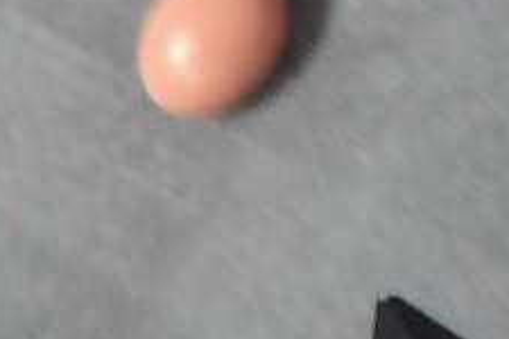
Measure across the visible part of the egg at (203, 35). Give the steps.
Real span ≈ 4.8 cm
Edge pixels: (141, 35), (286, 35)
Span in pixels = 286 - 141 = 145 px
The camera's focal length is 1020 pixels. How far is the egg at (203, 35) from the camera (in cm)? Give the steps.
Distance = focal length × real span / span in pixels = 1020 × 4.8 / 145 = 33.8 cm
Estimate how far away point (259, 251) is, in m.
0.336
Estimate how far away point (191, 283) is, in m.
0.343
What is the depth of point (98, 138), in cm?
37.7
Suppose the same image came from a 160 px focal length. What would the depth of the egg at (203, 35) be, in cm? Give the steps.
Distance = focal length × real span / span in pixels = 160 × 4.8 / 145 = 5.3 cm
